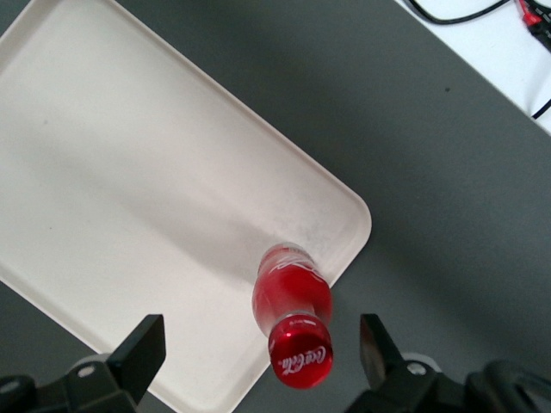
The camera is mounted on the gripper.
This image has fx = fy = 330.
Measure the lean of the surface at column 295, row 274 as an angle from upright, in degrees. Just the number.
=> 24
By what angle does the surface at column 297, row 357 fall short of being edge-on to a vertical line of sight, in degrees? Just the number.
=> 89
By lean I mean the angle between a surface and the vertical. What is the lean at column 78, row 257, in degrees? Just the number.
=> 90
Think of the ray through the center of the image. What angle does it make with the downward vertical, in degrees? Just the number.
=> 2
